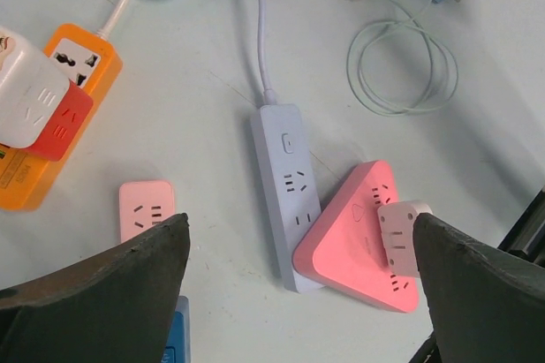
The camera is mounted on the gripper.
Q1. Holding the blue cube socket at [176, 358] in place, would the gripper need a rightward shift to come in line with it? Reply YES or NO.
A1. NO

Q2. Should the white plug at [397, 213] be moved right or left so that it lands in the horizontal middle of the photo?
A2. Left

Q3. Taking the pink socket block at [147, 197] as the fixed target, in which direction, right or left, must the white plug travel within the frame?
A3. Left

Q4. To bring the white plug over to the blue cube socket, does the robot need to move it down or up in the image?
A4. Down

Q5. To place the blue cube socket at the pink socket block at [147, 197], would a person move it down or up in the picture?
A5. Up

